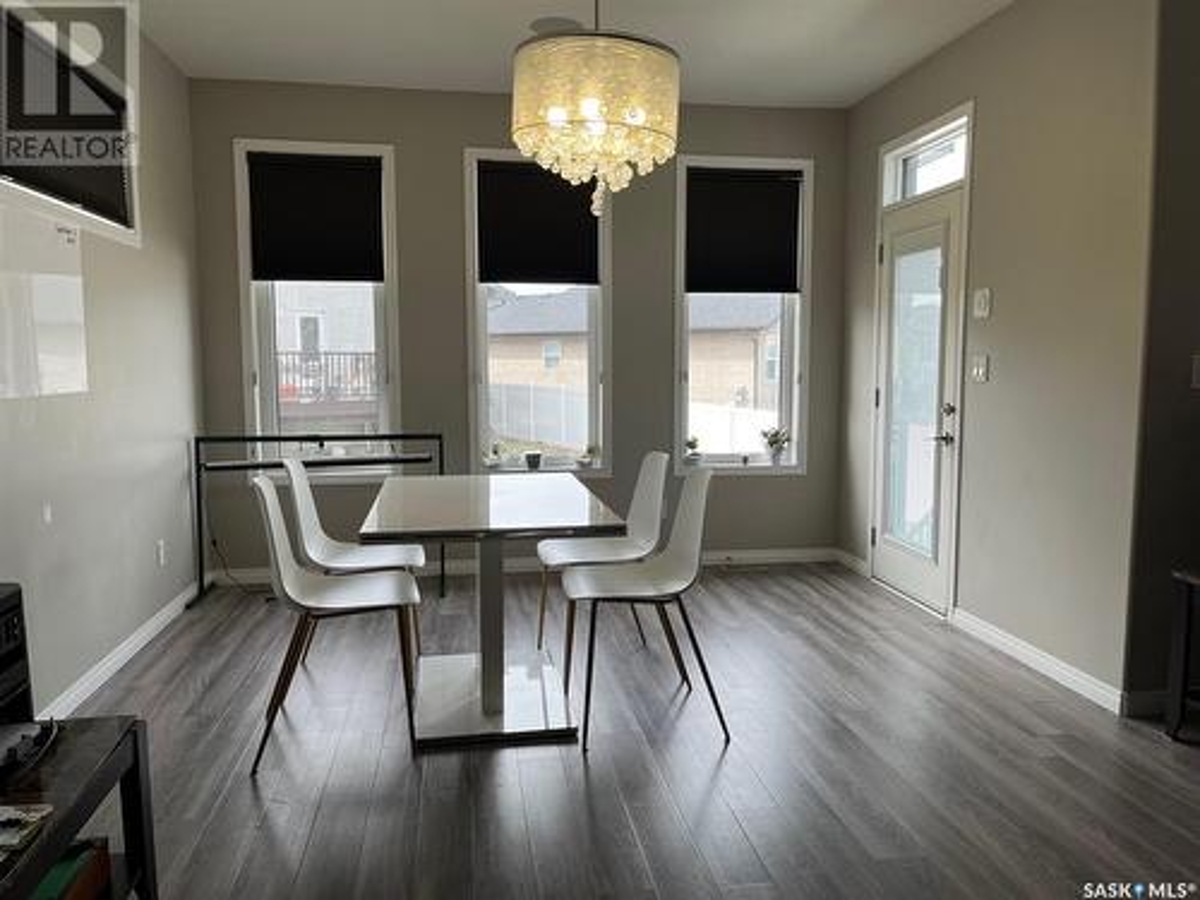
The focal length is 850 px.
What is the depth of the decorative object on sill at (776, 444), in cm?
533.2
